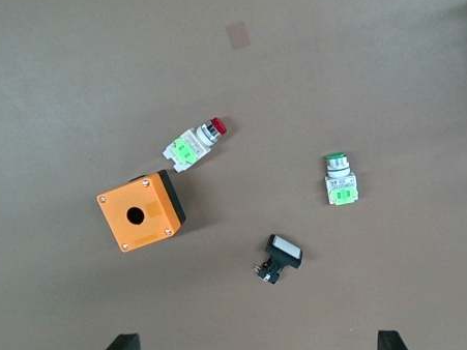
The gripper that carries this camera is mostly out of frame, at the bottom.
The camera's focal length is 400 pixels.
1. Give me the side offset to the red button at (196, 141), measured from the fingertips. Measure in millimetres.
Roughly 104 millimetres to the left.
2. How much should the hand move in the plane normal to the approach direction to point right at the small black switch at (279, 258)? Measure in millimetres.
Move the gripper 1 millimetre to the left and 59 millimetres down.
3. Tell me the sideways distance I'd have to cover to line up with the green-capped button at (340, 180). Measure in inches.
3 inches to the right or so.
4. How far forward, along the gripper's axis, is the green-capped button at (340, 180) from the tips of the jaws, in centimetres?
35 centimetres from the fingertips.
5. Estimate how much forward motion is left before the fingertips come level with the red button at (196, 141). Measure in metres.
Around 0.35 metres forward.
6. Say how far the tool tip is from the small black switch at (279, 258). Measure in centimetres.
36 centimetres.
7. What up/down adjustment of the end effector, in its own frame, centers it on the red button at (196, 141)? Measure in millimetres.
The up/down offset of the red button at (196, 141) from the tool axis, in the gripper's own frame, is 93 millimetres up.
